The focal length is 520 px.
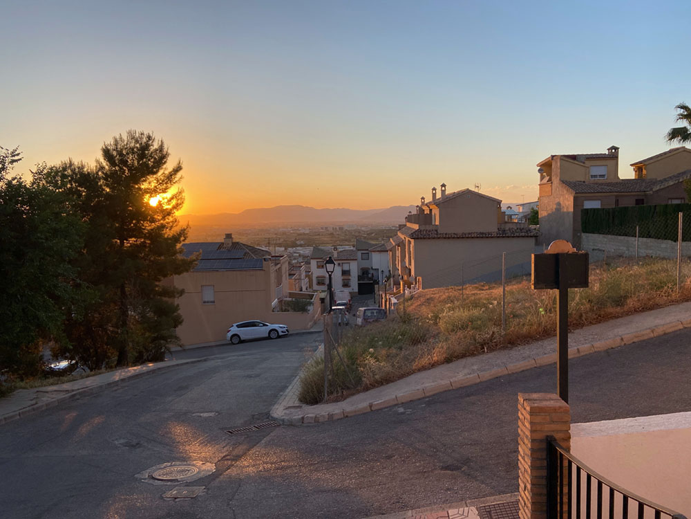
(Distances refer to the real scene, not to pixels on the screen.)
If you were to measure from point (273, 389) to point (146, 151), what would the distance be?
15.6 meters

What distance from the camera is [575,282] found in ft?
18.5

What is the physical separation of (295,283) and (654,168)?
3864 centimetres

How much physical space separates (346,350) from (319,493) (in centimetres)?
617

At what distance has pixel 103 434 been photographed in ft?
32.7

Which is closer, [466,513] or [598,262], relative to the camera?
[466,513]

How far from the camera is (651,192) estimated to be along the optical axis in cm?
3509

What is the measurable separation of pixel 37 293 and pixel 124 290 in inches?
396

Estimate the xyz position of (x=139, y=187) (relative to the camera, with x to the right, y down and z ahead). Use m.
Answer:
(-9.59, -3.36, 24.11)

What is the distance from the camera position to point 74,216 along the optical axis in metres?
18.6

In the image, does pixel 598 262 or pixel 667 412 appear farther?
pixel 598 262

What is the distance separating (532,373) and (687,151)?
4284cm

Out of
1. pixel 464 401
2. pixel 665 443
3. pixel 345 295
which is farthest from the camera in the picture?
pixel 345 295

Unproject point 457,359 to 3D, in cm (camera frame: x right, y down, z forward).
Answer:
(235, 210, 1090)

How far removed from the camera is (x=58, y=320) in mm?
13523

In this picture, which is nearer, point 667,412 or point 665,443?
point 665,443

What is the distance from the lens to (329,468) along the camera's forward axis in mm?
7141

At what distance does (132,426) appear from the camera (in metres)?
10.5

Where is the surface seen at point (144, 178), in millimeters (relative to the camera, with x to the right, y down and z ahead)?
(-9527, -3840, 24516)

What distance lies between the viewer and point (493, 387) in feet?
29.8

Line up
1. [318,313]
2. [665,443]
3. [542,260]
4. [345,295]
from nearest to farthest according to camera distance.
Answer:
[665,443] < [542,260] < [318,313] < [345,295]

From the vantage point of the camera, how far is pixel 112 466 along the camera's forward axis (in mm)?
8117

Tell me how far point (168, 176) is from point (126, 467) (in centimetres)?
1941
